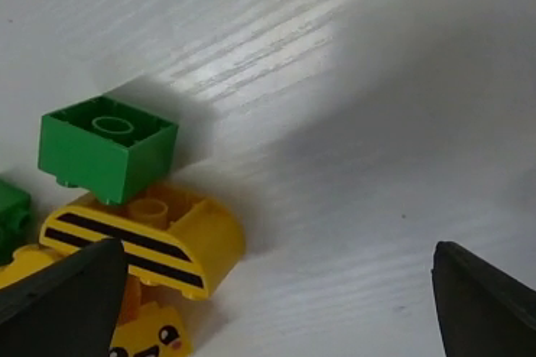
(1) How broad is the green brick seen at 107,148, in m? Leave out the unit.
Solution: 0.042
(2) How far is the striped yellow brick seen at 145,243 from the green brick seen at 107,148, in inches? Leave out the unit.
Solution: 1.3
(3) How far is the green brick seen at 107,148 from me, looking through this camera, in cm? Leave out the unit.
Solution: 17.0
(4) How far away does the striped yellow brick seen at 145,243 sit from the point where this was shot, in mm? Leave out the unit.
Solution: 179
